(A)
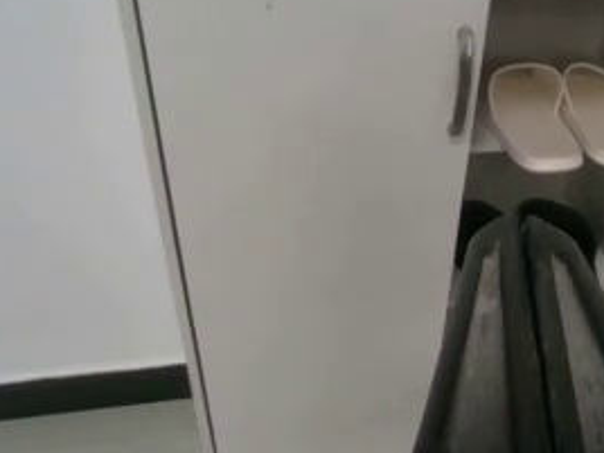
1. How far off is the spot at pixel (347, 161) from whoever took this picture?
27.1 in
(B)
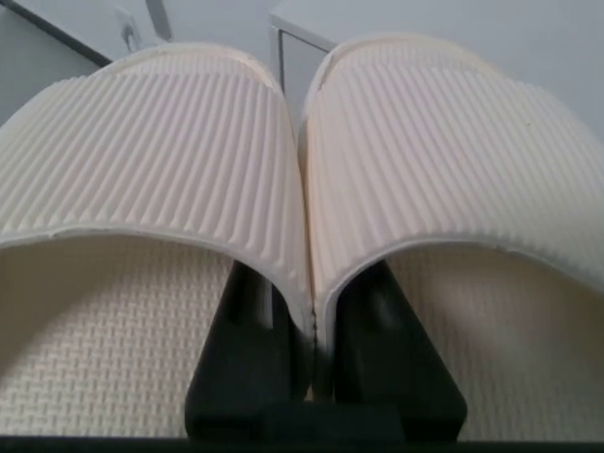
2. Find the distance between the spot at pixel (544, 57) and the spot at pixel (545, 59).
0.1 in
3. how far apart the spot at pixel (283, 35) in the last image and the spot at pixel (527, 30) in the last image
8.2 in
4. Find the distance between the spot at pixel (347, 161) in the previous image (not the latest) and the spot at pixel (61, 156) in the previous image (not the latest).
19.0 in
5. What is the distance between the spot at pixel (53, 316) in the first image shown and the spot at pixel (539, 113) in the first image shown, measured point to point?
31.0 in
